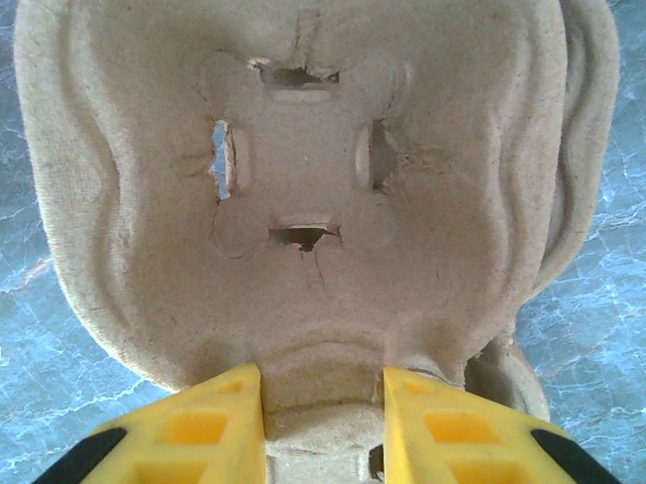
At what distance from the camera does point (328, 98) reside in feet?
0.368

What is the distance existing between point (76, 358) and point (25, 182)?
10.1cm

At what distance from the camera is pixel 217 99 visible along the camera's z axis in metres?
0.105

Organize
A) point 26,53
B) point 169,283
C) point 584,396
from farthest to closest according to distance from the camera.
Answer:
point 584,396, point 169,283, point 26,53

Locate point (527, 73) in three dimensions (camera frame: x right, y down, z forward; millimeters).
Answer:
(41, -34, 81)

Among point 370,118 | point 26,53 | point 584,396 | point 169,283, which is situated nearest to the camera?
point 26,53

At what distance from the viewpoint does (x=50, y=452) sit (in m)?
0.243

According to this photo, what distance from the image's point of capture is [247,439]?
0.065m

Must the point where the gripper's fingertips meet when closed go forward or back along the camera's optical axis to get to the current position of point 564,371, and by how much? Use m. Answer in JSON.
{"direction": "forward", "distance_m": 0.102}

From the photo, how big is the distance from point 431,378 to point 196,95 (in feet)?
0.284

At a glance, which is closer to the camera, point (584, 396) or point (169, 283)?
point (169, 283)

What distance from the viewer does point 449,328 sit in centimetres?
9.5

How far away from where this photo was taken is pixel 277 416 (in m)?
0.087

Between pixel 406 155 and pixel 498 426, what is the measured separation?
73 millimetres

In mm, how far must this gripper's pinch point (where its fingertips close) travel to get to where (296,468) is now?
25

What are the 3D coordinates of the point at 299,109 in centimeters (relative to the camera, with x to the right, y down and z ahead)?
(-0.8, -3.7, 11.3)

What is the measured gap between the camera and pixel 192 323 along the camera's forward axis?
91 millimetres

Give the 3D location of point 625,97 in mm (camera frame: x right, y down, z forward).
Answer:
(124, -59, 162)

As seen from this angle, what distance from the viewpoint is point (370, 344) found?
92 millimetres

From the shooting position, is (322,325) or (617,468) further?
(617,468)

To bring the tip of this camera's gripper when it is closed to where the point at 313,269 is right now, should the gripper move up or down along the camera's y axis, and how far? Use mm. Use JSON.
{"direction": "up", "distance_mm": 27}

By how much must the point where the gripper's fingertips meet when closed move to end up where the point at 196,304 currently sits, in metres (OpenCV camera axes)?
(-0.031, -0.020, 0.000)

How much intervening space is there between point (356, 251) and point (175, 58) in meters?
0.067

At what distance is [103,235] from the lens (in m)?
0.077

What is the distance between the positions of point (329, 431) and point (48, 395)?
22.6cm

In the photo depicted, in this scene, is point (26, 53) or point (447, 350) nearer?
point (26, 53)

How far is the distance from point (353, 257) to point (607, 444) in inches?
7.60
